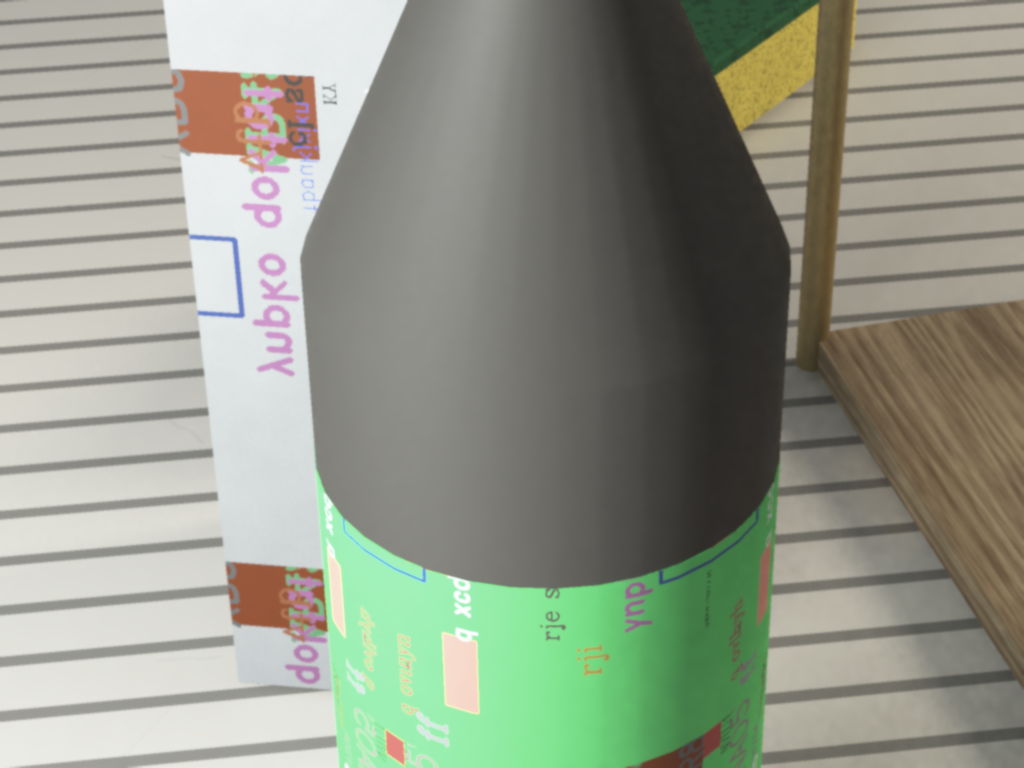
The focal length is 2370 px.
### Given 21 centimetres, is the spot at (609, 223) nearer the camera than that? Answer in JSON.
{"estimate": false}

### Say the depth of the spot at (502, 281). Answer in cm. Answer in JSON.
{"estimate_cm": 33.4}

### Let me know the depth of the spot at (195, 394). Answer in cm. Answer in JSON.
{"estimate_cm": 66.0}

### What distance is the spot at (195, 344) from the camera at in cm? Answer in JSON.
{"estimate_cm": 68.0}

